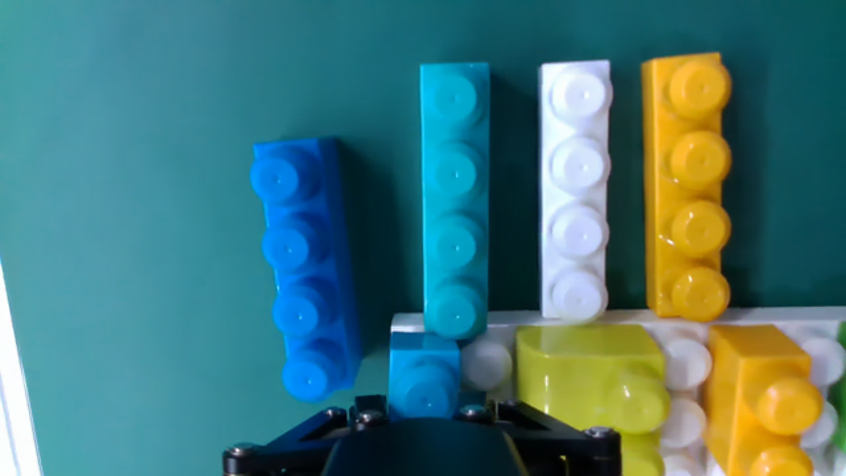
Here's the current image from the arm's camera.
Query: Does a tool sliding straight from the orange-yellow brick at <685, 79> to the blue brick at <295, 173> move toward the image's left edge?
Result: yes
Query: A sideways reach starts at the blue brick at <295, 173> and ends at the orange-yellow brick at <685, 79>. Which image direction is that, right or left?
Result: right
